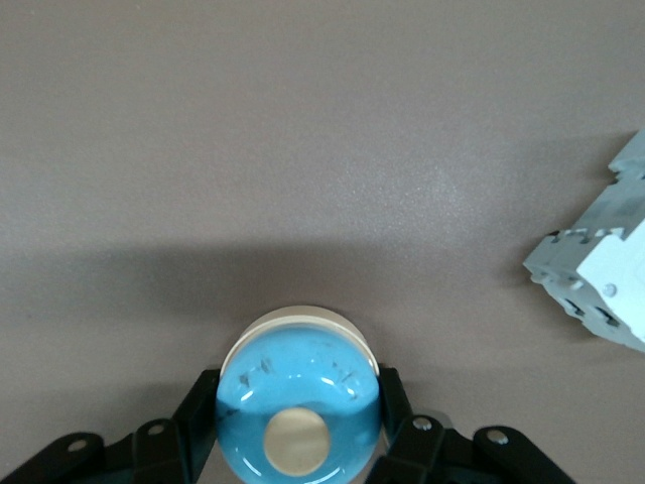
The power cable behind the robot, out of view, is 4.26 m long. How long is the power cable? The power cable is 4.26 m long.
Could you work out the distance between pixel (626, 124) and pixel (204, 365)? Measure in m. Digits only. 0.195
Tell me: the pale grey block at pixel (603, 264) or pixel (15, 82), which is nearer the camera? pale grey block at pixel (603, 264)
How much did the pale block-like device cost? Can't tell from the photo.
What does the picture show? A black gripper holds a round, shiny blue object with a cream rim and centre above a plain grey-beige surface, with a pale block-like device at the right.
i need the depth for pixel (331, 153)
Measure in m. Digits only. 0.155
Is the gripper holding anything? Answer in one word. Yes
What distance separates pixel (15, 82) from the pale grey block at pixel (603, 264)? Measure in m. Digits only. 0.225
